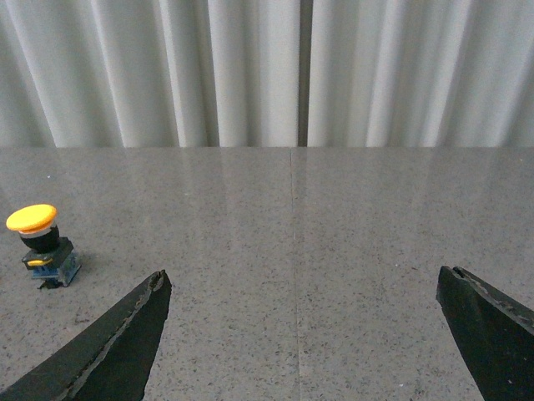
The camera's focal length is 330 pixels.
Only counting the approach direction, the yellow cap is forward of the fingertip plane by 0.170 m.
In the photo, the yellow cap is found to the left of the gripper.
